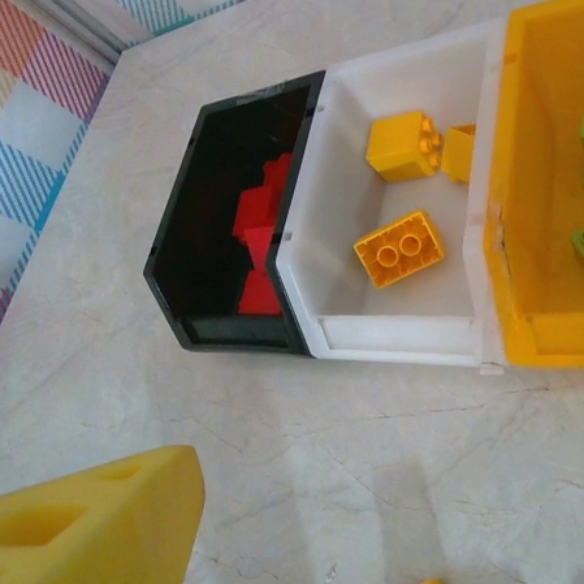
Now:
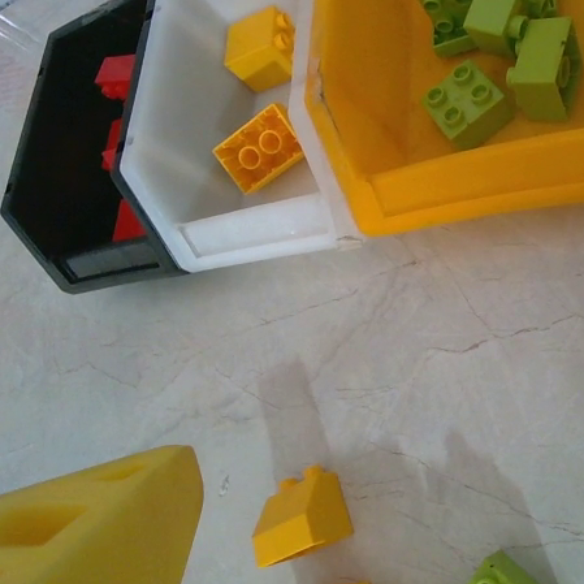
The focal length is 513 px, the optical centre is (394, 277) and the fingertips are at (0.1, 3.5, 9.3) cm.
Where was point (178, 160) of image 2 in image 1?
[323, 253]
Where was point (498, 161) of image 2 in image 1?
out of view
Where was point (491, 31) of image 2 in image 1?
out of view
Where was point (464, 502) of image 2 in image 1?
out of view
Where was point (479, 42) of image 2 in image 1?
out of view
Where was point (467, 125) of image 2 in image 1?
out of view
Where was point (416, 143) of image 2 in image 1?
[556, 271]
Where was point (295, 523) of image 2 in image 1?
out of view
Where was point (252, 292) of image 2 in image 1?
[372, 382]
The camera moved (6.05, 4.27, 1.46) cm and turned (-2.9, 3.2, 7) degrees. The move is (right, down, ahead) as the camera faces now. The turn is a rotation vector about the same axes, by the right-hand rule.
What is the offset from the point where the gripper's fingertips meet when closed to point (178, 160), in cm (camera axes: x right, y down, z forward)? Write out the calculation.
In image 1: (323, 253)
Lens distortion: small
With the camera's turn undone = (323, 253) rotated by (2.9, -3.2, -7) degrees = (289, 237)
Parallax in x = 289 - 178 = 111 px
Pixels from centre = 289 - 394 = -105 px
Depth = (focal length × move right - pixels from centre × move ahead) / parallax = (513 × 6.05 - (-105) × 1.46) / 111 = (3103.65 - (-153.3)) / 111 = 3256.95 / 111 = 29.3 cm
Right of the camera = (x - centre x) × depth / focal length = (178 - 394) × 29.3 / 513 = -12.3 cm
Down from the camera = (y - centre y) × depth / focal length = (160 - 277) × 29.3 / 513 = -6.7 cm
From the fingertips = (right, down, depth) - fingertips = (-12.3, -6.7, 29.3) - (0.1, 3.5, 9.3) = (-12.4, -10.2, 20.0) cm
Between the fingers? no
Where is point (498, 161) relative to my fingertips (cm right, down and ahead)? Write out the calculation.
In image 1: out of view, so can't triangulate
Depth ≈ 20.0 cm
Right of the camera = (x - centre x) × depth / focal length = (498 - 394) × 20.0 / 513 = 4.1 cm
Down from the camera = (y - centre y) × depth / focal length = (161 - 277) × 20.0 / 513 = -4.5 cm
From the fingertips = (right, down, depth) - fingertips = (4.1, -4.5, 20.0) - (0.1, 3.5, 9.3) = (4.0, -8.0, 10.7) cm
Between the fingers? no
